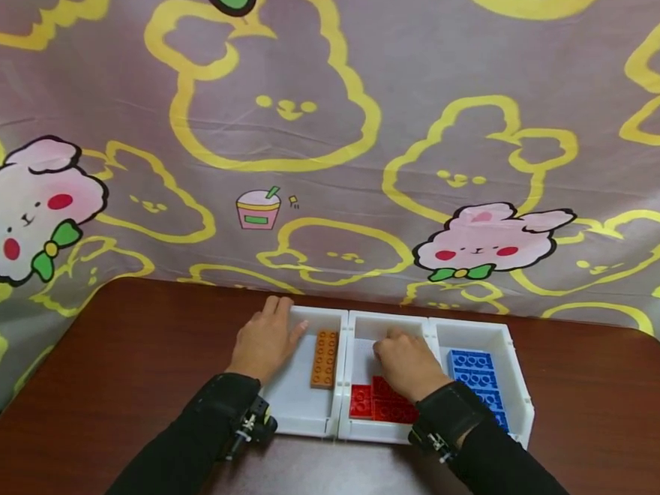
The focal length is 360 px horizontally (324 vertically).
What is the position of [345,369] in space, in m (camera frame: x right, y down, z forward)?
(0.020, 0.180, 0.476)

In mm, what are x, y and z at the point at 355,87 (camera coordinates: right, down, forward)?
(23, -158, 320)

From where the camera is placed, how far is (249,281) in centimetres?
63.6

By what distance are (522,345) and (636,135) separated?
1.322 feet

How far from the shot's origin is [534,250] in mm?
509

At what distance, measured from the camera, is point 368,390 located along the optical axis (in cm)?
50.8

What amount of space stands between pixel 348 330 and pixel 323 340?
6.4 centimetres

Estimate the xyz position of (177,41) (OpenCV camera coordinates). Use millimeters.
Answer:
(-125, -187, 299)

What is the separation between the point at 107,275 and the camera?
25.50 inches

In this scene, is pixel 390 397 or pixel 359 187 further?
pixel 390 397

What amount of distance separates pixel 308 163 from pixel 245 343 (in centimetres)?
26.7

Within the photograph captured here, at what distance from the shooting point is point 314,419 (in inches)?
18.50

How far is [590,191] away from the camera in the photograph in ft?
1.337

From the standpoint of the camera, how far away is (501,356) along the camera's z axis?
0.513m

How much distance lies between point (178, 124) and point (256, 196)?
0.124 meters

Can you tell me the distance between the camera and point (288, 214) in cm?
47.1

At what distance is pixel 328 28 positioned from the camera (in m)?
0.286

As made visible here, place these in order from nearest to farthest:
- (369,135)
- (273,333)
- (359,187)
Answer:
(369,135) < (359,187) < (273,333)

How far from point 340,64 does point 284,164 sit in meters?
0.135

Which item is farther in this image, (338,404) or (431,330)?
(431,330)

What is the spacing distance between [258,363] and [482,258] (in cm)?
35.5

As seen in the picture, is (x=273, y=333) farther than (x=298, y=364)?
No

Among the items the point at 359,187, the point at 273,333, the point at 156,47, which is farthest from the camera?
the point at 273,333
